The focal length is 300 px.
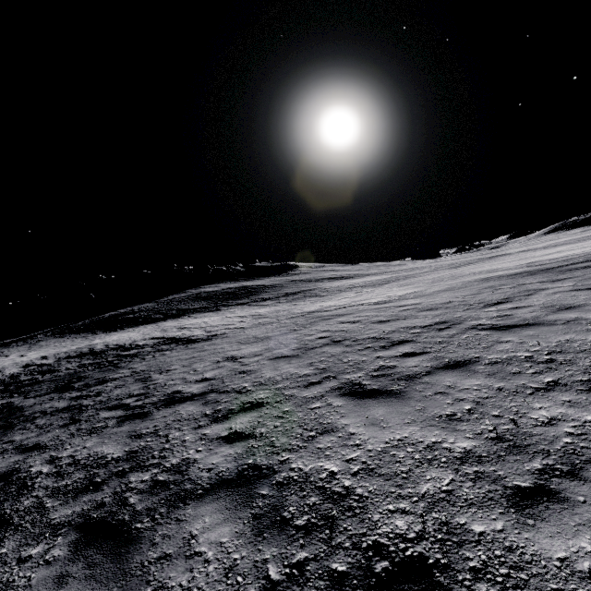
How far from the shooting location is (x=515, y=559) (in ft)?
7.00

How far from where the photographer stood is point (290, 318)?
18469 mm

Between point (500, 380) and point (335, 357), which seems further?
point (335, 357)

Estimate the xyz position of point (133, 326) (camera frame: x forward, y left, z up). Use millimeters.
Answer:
(33969, 18630, -3556)

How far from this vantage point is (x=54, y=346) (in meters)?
28.3

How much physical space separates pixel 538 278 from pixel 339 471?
1340 cm

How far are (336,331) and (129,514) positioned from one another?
8.15 meters

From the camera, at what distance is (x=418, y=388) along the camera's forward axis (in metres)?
4.99

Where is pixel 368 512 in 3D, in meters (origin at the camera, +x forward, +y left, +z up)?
(2.87, -0.71, -2.10)

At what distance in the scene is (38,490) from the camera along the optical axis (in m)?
5.03

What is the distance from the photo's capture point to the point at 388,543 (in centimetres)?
251

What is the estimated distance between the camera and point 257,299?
126 ft

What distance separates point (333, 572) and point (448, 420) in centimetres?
236

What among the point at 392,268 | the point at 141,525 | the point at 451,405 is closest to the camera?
the point at 141,525

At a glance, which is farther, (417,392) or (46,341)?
(46,341)

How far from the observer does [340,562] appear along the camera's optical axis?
8.12ft

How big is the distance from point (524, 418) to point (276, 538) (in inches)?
125

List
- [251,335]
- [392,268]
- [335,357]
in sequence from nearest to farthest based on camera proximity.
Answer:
[335,357] → [251,335] → [392,268]

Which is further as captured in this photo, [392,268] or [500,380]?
[392,268]

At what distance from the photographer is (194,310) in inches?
1495

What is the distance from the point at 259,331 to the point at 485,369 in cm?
1183

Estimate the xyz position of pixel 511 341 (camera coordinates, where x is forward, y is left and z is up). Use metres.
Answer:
(6.01, -4.38, -0.93)

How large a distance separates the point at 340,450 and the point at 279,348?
653cm
